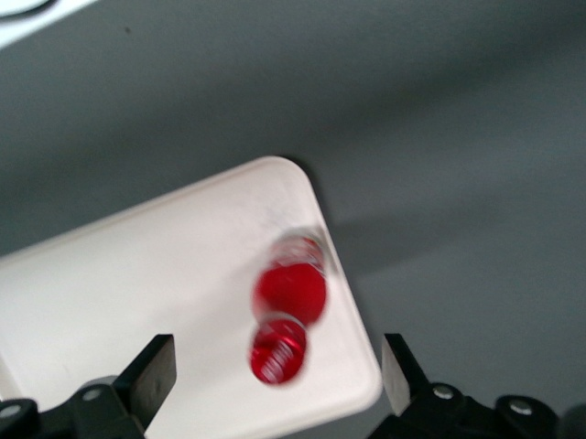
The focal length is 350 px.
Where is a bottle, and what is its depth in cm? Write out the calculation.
Position in the image: (289, 287)
Edges: (253, 308), (322, 311)
Span in pixels = √((322 - 253)² + (311 - 308)²) = 69 px
Actual span ≈ 4.4 cm
Distance = focal length × actual span / span in pixels = 350 × 4.4 / 69 = 22.3 cm
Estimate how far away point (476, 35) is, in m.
0.304
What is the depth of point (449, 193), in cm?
32.5
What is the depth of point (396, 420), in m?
0.077
